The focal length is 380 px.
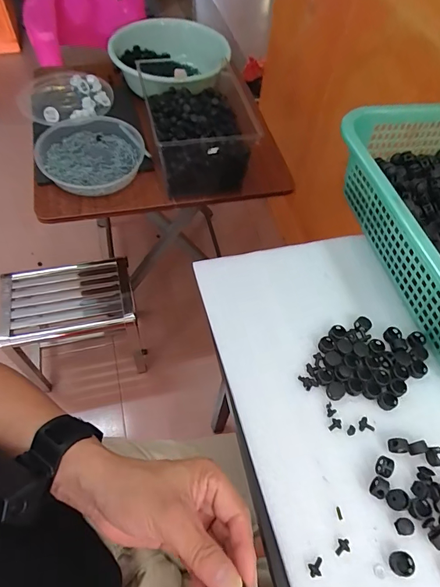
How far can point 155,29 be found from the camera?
3.556 ft

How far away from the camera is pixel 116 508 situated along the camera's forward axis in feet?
0.870

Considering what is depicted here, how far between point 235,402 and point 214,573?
0.512 ft

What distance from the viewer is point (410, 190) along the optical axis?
0.482 meters

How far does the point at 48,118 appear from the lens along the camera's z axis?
38.02 inches

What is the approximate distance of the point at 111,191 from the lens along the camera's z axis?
0.850 meters

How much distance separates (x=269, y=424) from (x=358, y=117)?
0.397 m

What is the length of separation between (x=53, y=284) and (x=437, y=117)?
2.915 ft

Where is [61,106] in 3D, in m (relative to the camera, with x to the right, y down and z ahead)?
(-0.421, -0.495, 1.040)

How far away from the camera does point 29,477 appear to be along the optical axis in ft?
0.915

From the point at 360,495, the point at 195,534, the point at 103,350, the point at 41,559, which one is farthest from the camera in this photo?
the point at 103,350

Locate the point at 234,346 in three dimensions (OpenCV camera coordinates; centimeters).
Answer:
(1.6, 5.8, 41.3)

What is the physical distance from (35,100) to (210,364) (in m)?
0.880

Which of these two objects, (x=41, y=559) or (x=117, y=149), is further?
(x=117, y=149)

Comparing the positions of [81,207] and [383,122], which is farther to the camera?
[81,207]

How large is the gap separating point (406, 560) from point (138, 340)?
3.419 ft

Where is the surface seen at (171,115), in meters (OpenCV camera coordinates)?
(-0.108, -0.397, 0.882)

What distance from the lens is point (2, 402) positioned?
34.7cm

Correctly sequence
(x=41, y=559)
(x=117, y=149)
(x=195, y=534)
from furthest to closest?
(x=117, y=149) > (x=41, y=559) > (x=195, y=534)

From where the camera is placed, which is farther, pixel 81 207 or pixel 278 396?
pixel 81 207

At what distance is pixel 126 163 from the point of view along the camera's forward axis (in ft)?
2.941

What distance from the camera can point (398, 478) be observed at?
33.4 centimetres

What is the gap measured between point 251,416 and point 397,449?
135 millimetres
